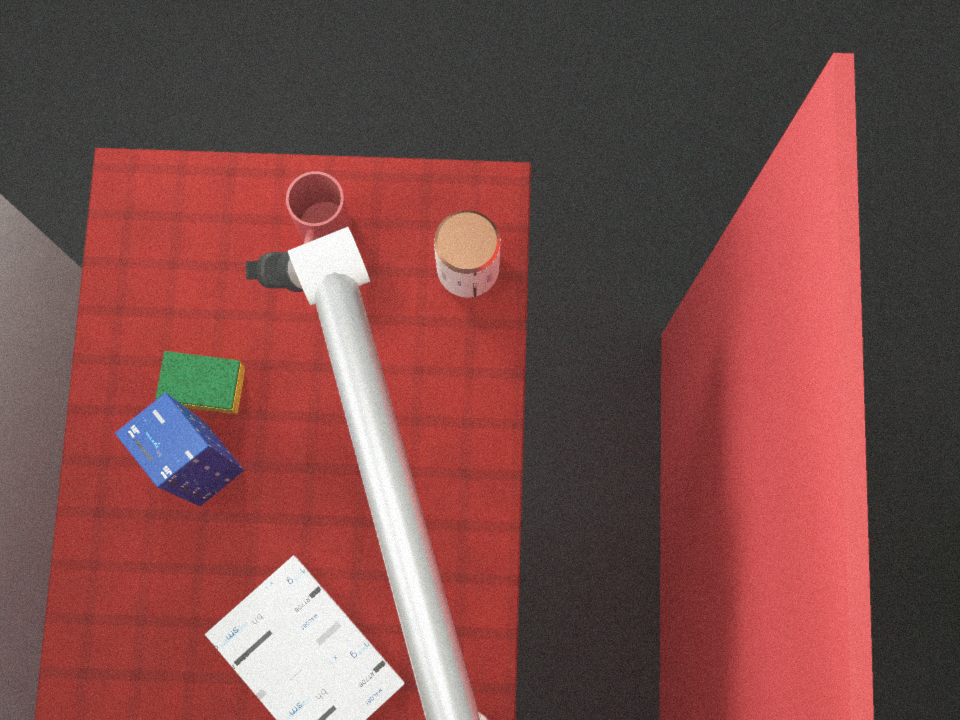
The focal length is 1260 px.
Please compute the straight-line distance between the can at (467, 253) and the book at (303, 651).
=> 0.48 meters
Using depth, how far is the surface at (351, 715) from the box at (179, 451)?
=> 0.36 meters
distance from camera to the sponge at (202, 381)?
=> 1.44 meters
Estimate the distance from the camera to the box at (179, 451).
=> 1.26 meters
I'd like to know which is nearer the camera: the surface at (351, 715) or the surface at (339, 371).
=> the surface at (339, 371)
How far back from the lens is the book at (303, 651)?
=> 1.40 meters
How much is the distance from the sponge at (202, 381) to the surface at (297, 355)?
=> 0.12 meters
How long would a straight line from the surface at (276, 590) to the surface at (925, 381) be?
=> 1.49 meters
